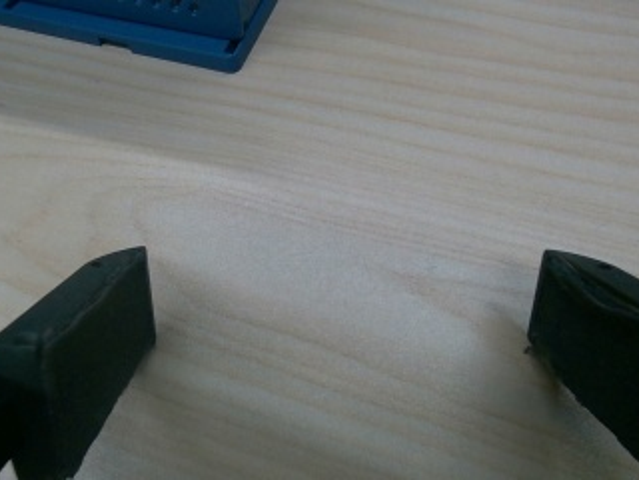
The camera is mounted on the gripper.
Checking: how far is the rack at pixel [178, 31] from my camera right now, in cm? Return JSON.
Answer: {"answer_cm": 14.2}
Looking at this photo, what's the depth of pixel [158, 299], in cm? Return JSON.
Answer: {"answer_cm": 10.5}
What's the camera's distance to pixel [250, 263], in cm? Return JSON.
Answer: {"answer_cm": 11.0}
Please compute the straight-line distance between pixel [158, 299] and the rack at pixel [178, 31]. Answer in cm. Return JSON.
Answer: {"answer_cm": 9.2}
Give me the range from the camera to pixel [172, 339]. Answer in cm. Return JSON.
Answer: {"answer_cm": 10.0}
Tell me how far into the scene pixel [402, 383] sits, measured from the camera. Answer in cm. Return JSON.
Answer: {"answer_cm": 9.8}
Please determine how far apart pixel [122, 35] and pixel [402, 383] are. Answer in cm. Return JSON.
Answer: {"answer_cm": 13.8}
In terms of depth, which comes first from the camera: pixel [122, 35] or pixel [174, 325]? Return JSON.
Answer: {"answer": "pixel [174, 325]"}
